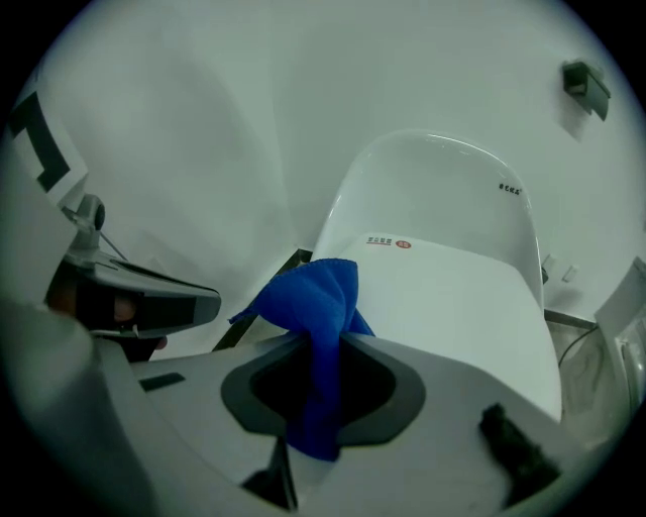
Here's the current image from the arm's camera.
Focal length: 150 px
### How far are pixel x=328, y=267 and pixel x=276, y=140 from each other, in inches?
25.7 inches

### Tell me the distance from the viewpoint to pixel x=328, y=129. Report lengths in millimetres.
435 millimetres

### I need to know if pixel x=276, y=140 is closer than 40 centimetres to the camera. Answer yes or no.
no

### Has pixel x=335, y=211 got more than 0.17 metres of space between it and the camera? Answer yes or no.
yes

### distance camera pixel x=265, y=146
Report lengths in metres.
0.485 metres

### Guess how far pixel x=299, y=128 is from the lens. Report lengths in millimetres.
463 millimetres

